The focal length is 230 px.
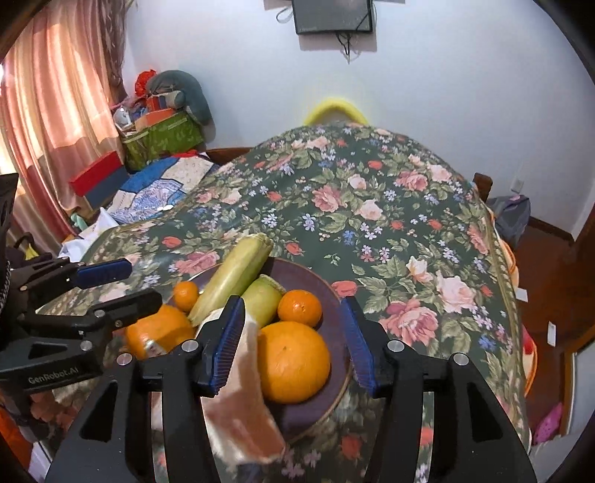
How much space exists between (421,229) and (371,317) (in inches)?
6.20

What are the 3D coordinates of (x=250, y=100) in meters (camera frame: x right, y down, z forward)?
(-0.253, -0.924, 1.235)

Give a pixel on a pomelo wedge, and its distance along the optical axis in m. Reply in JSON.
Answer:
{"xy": [241, 394], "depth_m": 0.117}

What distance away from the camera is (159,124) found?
3.723 ft

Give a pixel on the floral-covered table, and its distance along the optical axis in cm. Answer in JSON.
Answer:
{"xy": [372, 208], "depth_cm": 32.2}

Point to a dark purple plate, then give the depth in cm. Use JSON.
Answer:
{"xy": [331, 308], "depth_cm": 19.2}

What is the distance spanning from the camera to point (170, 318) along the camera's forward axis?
6.42 inches

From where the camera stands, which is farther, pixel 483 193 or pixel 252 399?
pixel 483 193

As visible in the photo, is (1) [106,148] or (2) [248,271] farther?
(1) [106,148]

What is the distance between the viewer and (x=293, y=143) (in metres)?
0.476

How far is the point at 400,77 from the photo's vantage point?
0.837 metres

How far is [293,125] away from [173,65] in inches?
42.49

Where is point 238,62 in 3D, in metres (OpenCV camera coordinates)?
(-0.316, -1.127, 1.053)

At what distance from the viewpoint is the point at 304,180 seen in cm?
37.8

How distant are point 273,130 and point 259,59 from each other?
0.490m

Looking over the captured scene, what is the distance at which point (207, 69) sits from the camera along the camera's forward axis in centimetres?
112.4

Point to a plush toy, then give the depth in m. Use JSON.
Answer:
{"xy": [193, 94], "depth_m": 1.175}

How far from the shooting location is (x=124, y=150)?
1.267 metres

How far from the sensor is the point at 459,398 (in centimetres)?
4.4

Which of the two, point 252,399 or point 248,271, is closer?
point 252,399

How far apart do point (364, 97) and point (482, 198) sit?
0.831m
